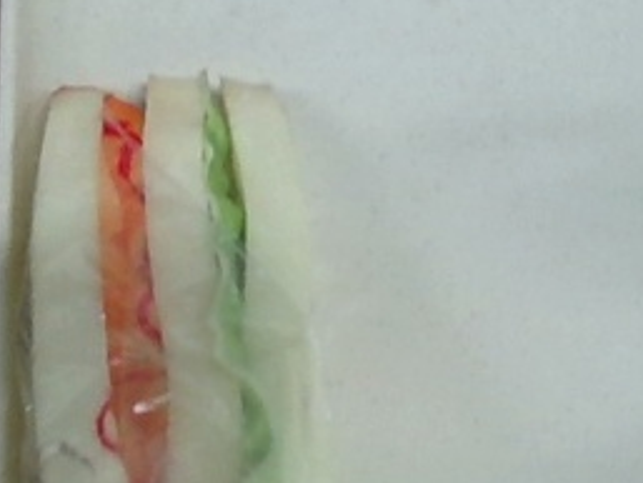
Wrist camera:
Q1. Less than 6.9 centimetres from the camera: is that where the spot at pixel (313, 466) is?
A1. No

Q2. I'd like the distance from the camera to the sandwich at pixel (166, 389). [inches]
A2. Somewhere near 6.0 inches.

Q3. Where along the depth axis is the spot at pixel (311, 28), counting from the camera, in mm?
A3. 223 millimetres.

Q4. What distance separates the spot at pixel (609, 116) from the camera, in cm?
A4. The depth is 23.5 centimetres.

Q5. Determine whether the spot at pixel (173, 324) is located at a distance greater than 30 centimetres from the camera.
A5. No

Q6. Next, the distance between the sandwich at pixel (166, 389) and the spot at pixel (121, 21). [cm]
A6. The distance is about 9.8 centimetres.

